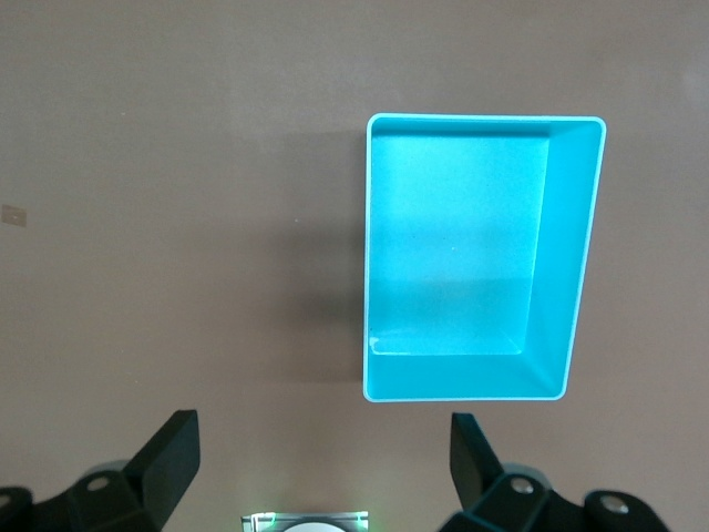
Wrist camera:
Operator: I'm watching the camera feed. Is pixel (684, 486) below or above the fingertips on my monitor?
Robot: below
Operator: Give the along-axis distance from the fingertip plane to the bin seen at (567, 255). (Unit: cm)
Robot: 32.8
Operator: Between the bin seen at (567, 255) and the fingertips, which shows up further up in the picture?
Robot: the bin seen at (567, 255)
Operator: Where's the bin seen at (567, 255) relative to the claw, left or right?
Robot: right
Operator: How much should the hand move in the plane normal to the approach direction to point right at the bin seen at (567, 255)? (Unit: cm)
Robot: 25.5 right, 3.6 up
